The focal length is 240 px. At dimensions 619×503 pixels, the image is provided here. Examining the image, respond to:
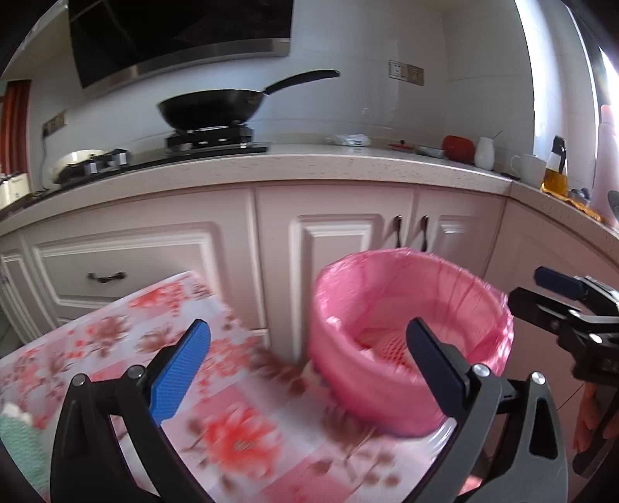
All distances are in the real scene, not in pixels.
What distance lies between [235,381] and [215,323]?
101 millimetres

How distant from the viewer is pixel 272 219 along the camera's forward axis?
0.40 meters

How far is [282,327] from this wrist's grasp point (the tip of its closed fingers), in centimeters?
41.7

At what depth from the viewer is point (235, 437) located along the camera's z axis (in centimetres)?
16.6

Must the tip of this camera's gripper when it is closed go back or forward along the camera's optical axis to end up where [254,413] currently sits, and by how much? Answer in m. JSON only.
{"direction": "forward", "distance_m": 0.061}

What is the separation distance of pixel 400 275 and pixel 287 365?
0.22 m

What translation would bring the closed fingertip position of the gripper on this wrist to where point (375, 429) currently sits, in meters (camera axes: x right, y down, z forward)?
(0.064, 0.132, 0.046)

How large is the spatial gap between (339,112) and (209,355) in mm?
920

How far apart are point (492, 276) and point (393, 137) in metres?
0.69

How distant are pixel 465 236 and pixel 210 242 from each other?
555 mm

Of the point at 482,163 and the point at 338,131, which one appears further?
the point at 338,131

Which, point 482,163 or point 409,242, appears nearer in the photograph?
point 409,242

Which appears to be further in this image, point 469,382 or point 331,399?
point 331,399

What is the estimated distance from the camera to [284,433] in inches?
6.89

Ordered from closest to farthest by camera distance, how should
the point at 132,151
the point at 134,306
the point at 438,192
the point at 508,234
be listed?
the point at 134,306 < the point at 438,192 < the point at 508,234 < the point at 132,151

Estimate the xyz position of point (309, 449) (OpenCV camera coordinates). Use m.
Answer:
(0.001, 0.174, 0.160)

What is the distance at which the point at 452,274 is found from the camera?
1.007 feet

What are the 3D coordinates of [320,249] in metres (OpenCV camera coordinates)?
(0.022, -0.010, 0.439)

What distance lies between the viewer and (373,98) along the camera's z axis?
0.80m

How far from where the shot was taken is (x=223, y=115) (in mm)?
476

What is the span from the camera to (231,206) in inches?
14.81

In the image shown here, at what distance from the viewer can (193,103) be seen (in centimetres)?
41.8

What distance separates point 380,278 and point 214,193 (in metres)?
0.30

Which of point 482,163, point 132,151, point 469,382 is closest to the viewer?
point 469,382

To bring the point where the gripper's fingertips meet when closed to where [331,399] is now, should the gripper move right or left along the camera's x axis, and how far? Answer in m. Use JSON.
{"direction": "right", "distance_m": 0.024}

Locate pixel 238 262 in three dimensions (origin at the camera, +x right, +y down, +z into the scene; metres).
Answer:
(-0.130, 0.015, 0.430)

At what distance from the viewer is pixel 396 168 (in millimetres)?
354
